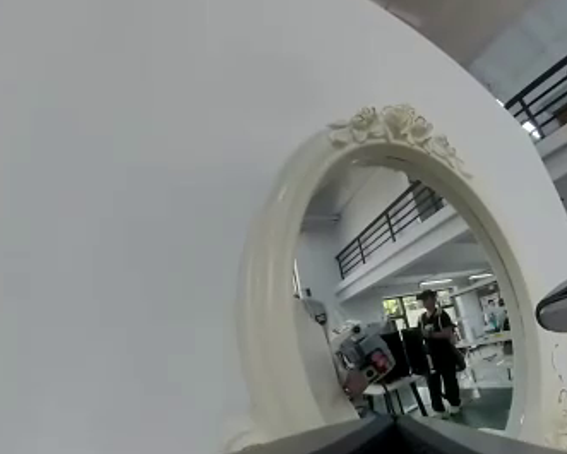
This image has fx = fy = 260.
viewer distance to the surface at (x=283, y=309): 236 millimeters
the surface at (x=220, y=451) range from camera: 184 millimeters
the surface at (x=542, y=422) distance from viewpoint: 200 millimeters
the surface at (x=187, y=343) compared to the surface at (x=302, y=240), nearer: the surface at (x=187, y=343)
